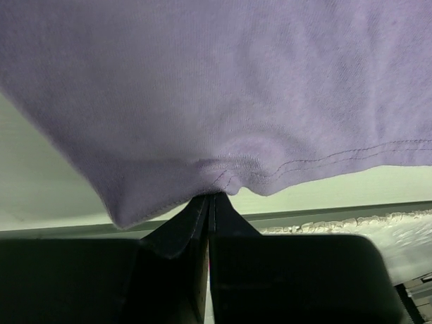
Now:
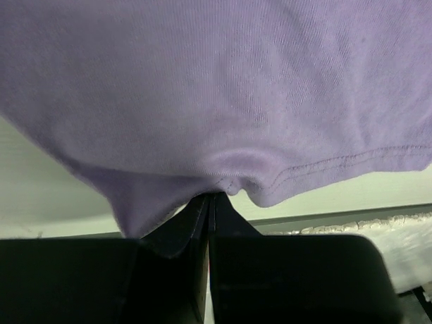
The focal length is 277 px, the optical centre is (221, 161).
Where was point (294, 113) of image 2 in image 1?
[312, 101]
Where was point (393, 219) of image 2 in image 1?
[391, 216]
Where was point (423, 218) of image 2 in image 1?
[419, 216]
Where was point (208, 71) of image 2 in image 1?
[229, 50]
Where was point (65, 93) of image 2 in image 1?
[74, 68]
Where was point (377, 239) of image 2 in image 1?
[373, 235]
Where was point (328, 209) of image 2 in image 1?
[329, 204]
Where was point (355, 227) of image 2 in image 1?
[354, 223]
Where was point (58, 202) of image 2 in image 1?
[56, 190]
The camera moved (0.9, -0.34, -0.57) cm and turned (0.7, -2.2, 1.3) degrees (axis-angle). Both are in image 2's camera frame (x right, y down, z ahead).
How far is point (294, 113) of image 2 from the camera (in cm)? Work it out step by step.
Same point in image 1: (312, 101)
Lens distortion: small
Without the rotation = (312, 101) rotated by (-0.7, 2.2, -1.3) degrees = (322, 102)
Disparity in x = 322 - 294 = 28 px
Pixels from centre = 322 - 221 = 101 px
Depth = (focal length · move right - pixels from centre · move ahead) / disparity = (277 · 0.9 - 101 · (-0.57)) / 28 = (249.3 - (-57.57)) / 28 = 306.87 / 28 = 11.0 cm
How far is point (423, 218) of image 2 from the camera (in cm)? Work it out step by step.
Same point in image 1: (419, 216)
Lens distortion: small
Without the rotation = (419, 216) rotated by (-0.7, 2.2, -1.3) degrees = (437, 216)
Disparity in x = 437 - 423 = 14 px
Pixels from centre = 437 - 221 = 216 px
Depth = (focal length · move right - pixels from centre · move ahead) / disparity = (277 · 0.9 - 216 · (-0.57)) / 14 = (249.3 - (-123.12)) / 14 = 372.42 / 14 = 26.6 cm
